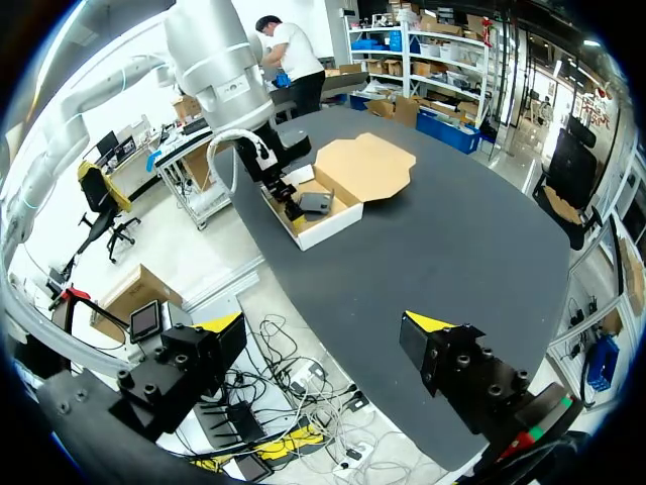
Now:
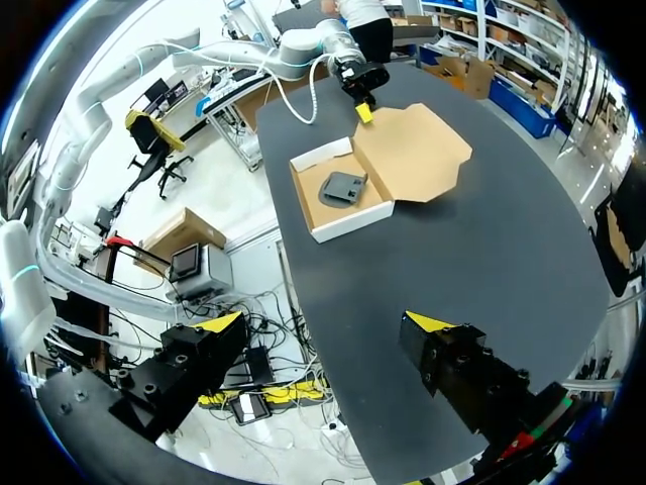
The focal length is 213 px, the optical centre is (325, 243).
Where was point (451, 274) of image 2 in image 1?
[427, 249]
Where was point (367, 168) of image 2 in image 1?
[331, 186]
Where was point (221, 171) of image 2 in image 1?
[170, 231]
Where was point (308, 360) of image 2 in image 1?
[296, 406]
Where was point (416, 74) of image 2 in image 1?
[354, 112]
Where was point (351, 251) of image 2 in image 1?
[335, 251]
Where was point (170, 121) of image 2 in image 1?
[118, 179]
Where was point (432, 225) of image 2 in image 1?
[398, 219]
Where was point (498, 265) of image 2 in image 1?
[462, 235]
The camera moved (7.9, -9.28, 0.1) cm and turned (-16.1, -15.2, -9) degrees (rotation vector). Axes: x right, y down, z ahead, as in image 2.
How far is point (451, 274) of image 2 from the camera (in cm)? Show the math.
In image 1: (427, 249)
Lens distortion: too large to triangulate
Estimated depth ≈ 29.3 cm
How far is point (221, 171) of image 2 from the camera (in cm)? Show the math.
In image 1: (170, 231)
Lens distortion: too large to triangulate
Estimated depth ≈ 186.8 cm
